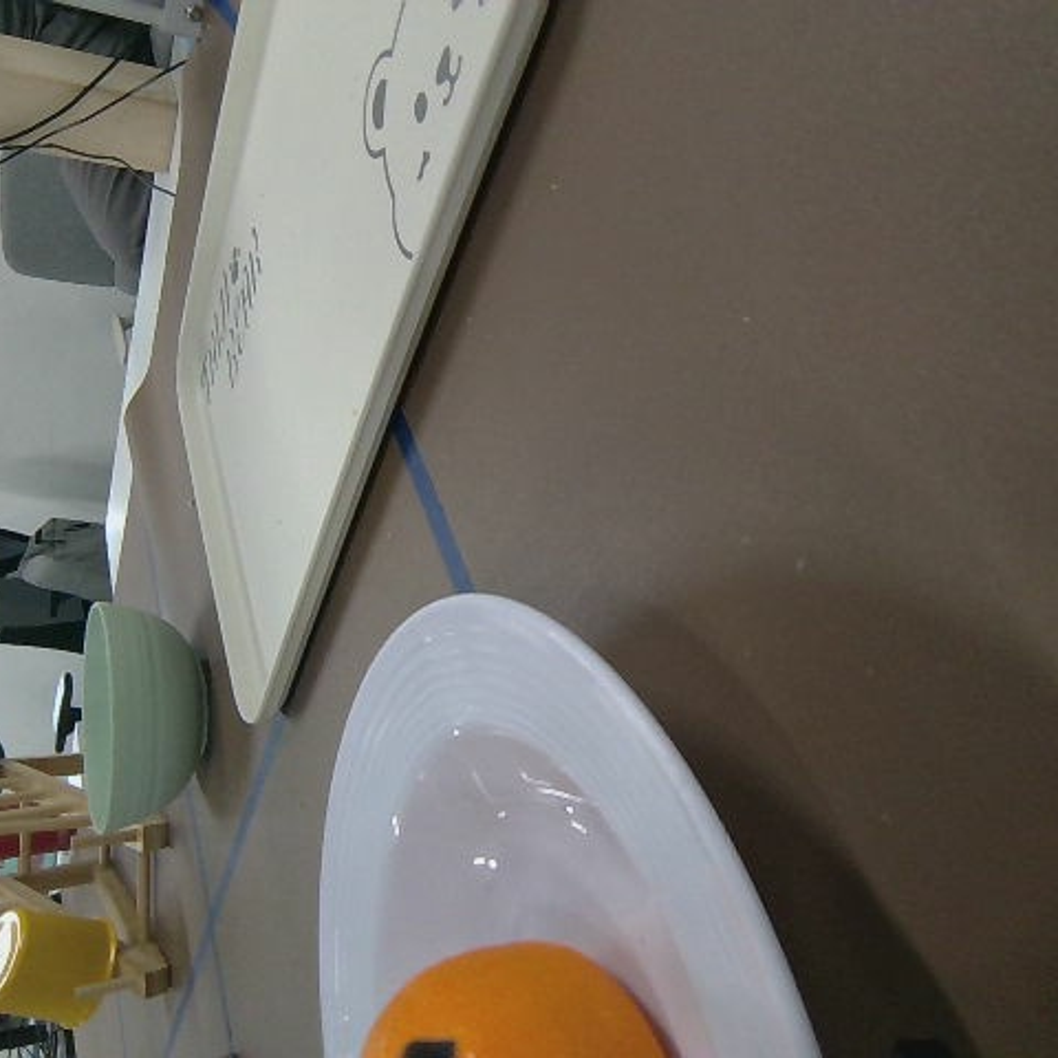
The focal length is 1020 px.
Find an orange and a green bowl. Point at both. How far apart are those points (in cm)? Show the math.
Orange: pixel (530, 997), depth: about 20.4 cm
Green bowl: pixel (144, 682), depth: about 56.0 cm
Offset in the image plane: about 23.1 cm
Depth offset = 56.0 - 20.4 = 35.6 cm
Distance = sqrt(offset in the image plane^2 + depth offset^2) = sqrt(23.1^2 + 35.6^2) = 42.4 cm
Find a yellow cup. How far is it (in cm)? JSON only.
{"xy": [40, 957], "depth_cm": 69.0}
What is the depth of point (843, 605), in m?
0.177
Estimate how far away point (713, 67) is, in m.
0.207
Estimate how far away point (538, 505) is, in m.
0.268
